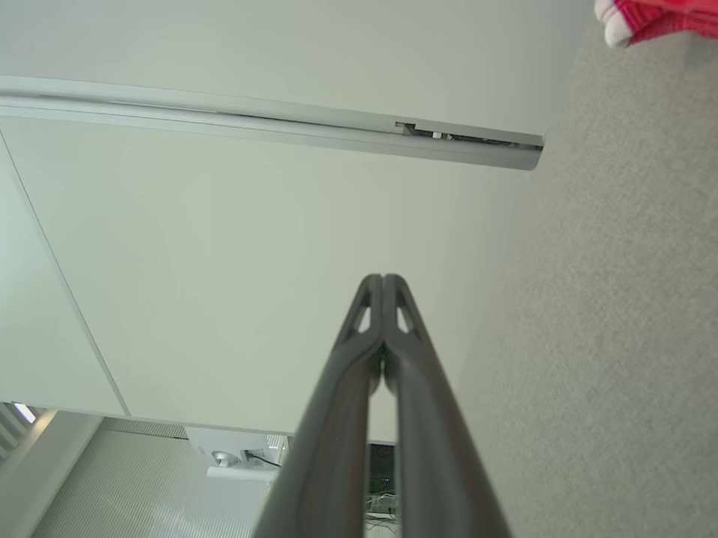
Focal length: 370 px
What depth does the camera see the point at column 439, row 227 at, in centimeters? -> 75.2cm
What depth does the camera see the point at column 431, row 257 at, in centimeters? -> 79.7cm
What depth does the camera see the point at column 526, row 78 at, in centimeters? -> 57.4cm
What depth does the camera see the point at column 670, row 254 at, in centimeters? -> 16.8cm
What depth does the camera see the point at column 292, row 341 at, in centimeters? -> 99.5cm
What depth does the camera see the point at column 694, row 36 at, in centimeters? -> 16.2cm
